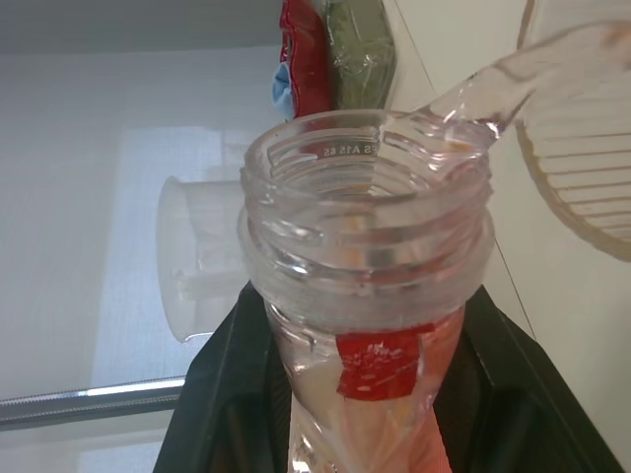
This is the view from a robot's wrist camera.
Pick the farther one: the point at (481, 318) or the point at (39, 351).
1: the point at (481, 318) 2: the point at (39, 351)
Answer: 2
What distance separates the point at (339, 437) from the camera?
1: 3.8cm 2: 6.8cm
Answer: 2
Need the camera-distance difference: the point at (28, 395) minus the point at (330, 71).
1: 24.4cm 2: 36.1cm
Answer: 2
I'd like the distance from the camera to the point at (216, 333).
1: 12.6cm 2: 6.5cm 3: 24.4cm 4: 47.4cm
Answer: 2
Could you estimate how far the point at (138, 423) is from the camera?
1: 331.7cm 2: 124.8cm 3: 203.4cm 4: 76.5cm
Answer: 4
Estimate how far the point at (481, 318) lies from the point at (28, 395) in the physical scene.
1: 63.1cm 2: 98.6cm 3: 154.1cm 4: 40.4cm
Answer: 2
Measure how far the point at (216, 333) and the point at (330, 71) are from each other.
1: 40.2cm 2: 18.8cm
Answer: 1
